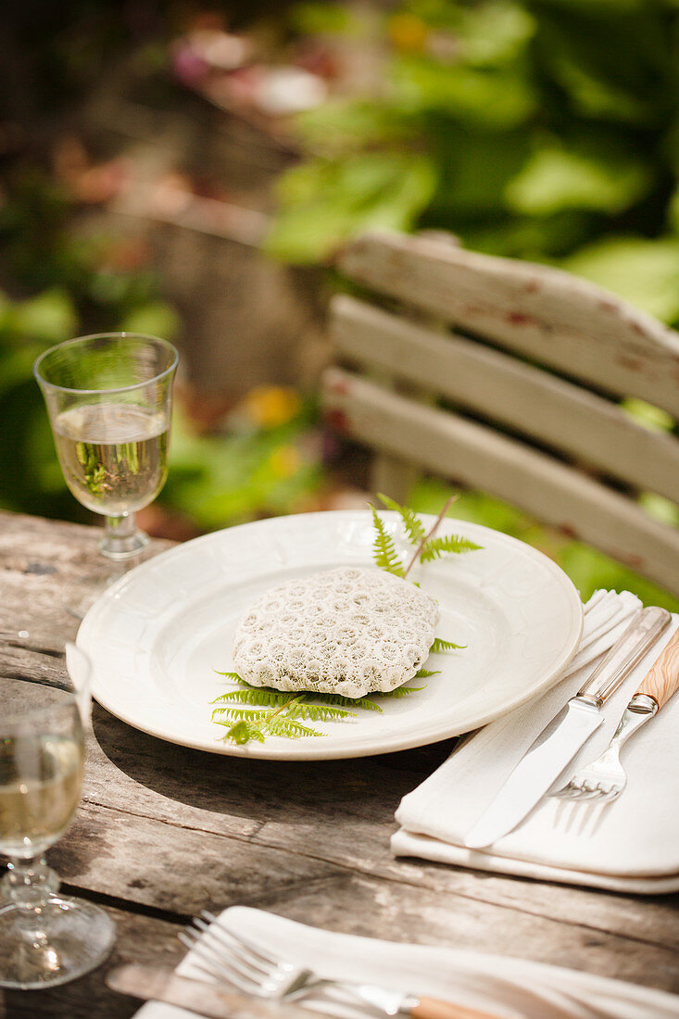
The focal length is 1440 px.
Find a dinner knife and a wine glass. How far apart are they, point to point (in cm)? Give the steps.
Dinner knife: at (565, 733), depth ≈ 68.4 cm
Wine glass: at (111, 428), depth ≈ 80.8 cm
Gap across the image ≈ 28.0 cm
Depth gap = 80.8 − 68.4 = 12.4 cm
Total distance = √(gap across the image² + depth gap²) = √(28.0² + 12.4²) = 30.6 cm
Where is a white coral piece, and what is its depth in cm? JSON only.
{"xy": [337, 634], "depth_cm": 72.3}
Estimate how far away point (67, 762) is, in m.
0.600
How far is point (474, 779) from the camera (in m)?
0.674
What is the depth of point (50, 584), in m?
0.888
